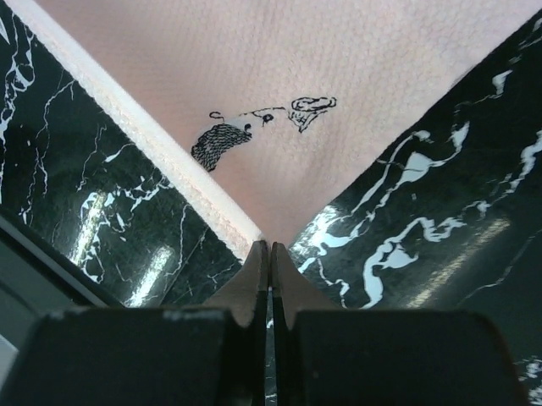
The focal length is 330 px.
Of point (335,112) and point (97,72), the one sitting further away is point (335,112).
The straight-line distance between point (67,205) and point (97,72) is 19.9 cm.
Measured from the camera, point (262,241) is 14.4 cm away.
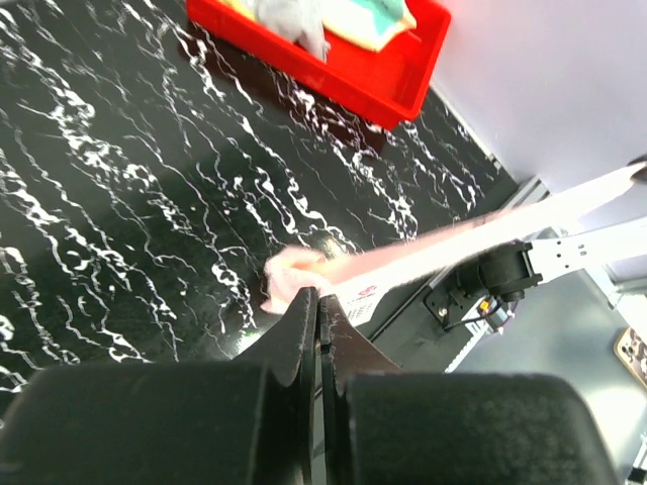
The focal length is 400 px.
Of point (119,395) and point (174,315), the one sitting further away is point (174,315).
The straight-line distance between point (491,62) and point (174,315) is 74.2 cm.
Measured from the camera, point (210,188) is 60.1 cm away.
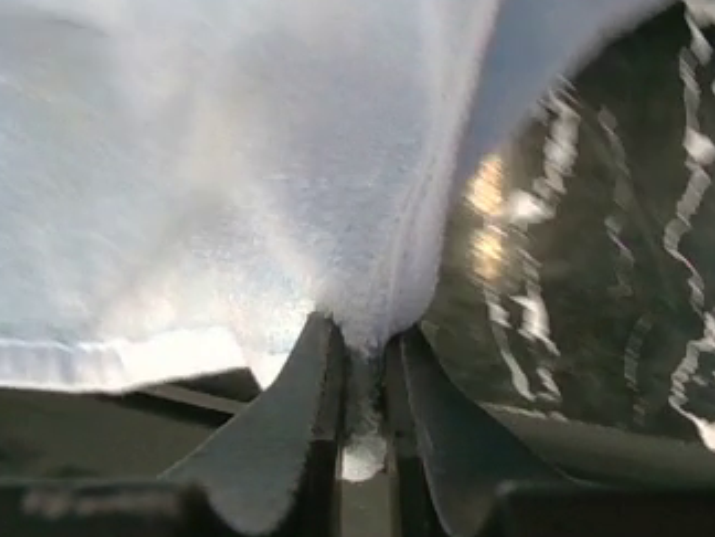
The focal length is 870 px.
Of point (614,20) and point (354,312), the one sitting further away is point (614,20).
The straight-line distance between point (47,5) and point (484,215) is 14.3 cm.
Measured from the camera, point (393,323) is 13.8 cm away.
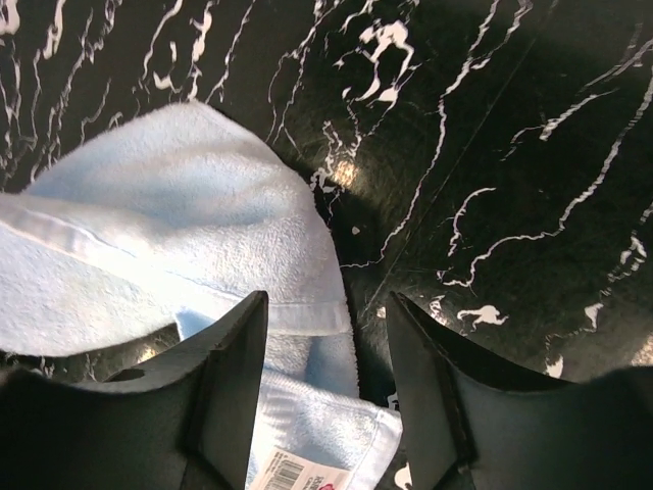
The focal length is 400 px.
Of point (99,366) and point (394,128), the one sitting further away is point (99,366).
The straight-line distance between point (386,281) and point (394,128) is 8.3 cm.
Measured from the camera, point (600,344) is 18.8 cm away.
